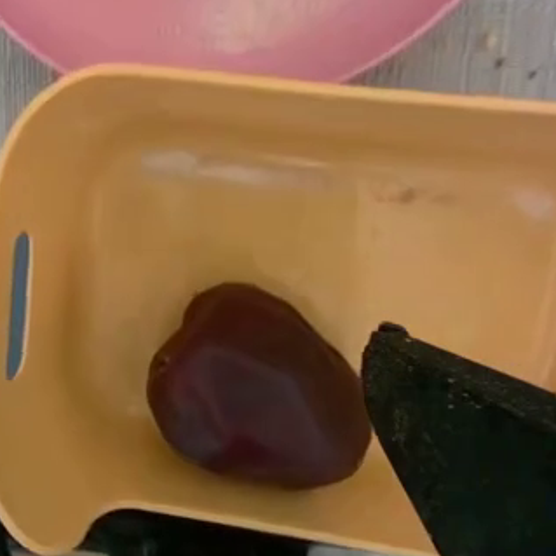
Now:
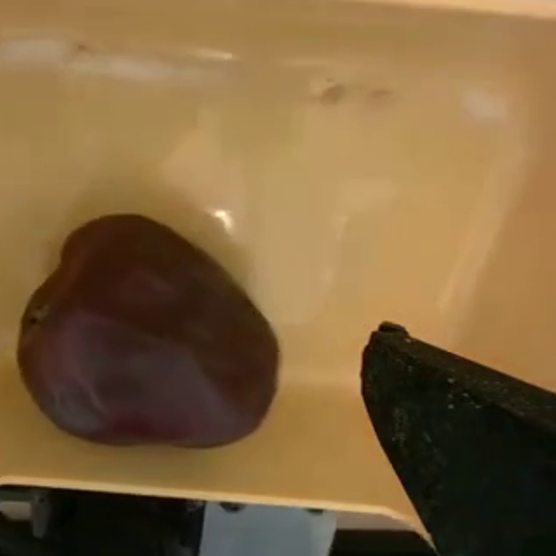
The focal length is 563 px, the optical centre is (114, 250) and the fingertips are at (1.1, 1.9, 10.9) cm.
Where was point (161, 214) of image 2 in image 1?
[265, 291]
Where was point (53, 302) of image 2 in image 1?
[178, 349]
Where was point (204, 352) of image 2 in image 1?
[307, 391]
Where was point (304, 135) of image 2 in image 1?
[383, 229]
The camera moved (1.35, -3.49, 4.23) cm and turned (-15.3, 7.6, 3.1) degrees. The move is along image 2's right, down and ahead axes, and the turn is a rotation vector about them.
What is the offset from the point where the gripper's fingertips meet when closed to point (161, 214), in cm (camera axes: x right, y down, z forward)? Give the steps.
Match in image 1: (265, 291)
Lens distortion: small
Without the rotation = (265, 291) rotated by (15.3, -7.6, -3.1) degrees = (187, 134)
Parallax in y = 134 - 214 = -80 px
Pixels from centre = 134 - 250 = -116 px
Depth = (focal length * move down - pixels from centre * move ahead) / parallax = (563 * (-3.49) - (-116) * 4.23) / (-80) = (-1964.87 - (-490.68)) / (-80) = -1474.19 / (-80) = 18.4 cm
Right of the camera = (x - centre x) * depth / focal length = (161 - 114) * 18.4 / 563 = 1.5 cm
Down from the camera = (y - centre y) * depth / focal length = (214 - 250) * 18.4 / 563 = -1.2 cm
From the fingertips = (right, down, depth) - fingertips = (1.5, -1.2, 18.4) - (1.1, 1.9, 10.9) = (0.4, -3.1, 7.5) cm
Between the fingers? no
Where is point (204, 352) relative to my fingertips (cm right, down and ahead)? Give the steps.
Match in image 1: (307, 391)
Lens distortion: small
Without the rotation = (307, 391) rotated by (15.3, -7.6, -3.1) degrees = (225, 228)
Parallax in y = 228 - 352 = -124 px
Pixels from centre = 228 - 250 = -22 px
Depth = (focal length * move down - pixels from centre * move ahead) / parallax = (563 * (-3.49) - (-22) * 4.23) / (-124) = (-1964.87 - (-93.06)) / (-124) = -1871.81 / (-124) = 15.1 cm
Right of the camera = (x - centre x) * depth / focal length = (204 - 114) * 15.1 / 563 = 2.4 cm
Down from the camera = (y - centre y) * depth / focal length = (352 - 250) * 15.1 / 563 = 2.7 cm
From the fingertips = (right, down, depth) - fingertips = (2.4, 2.7, 15.1) - (1.1, 1.9, 10.9) = (1.3, 0.8, 4.2) cm
Between the fingers? no
